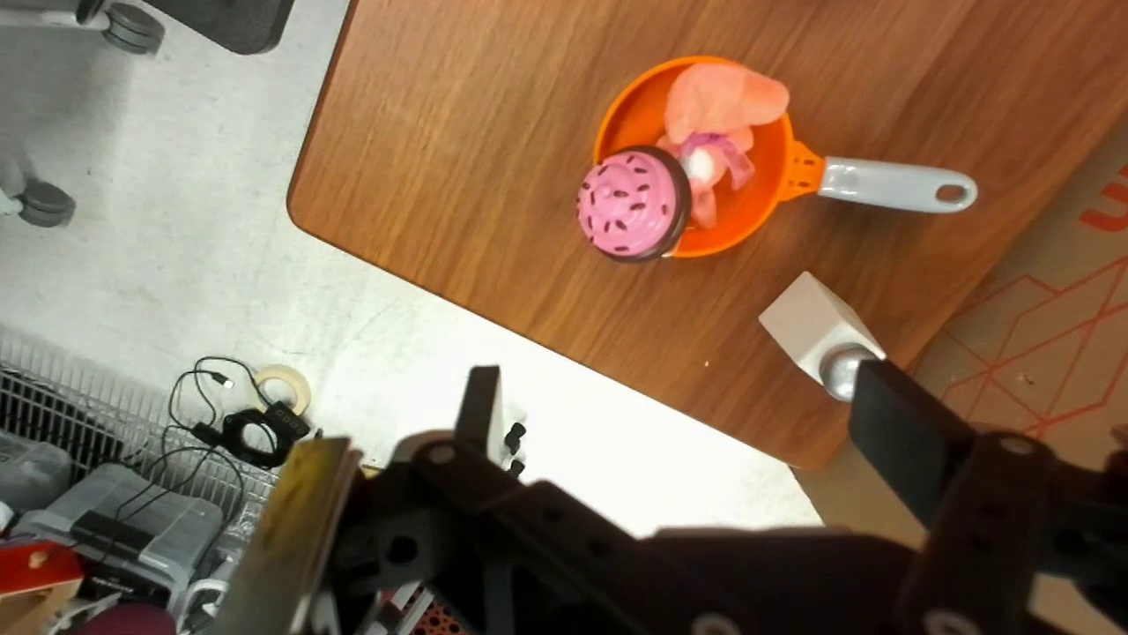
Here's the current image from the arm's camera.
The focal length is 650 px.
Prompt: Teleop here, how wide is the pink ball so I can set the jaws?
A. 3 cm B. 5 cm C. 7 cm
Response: B

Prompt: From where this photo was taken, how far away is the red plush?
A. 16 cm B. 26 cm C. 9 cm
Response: B

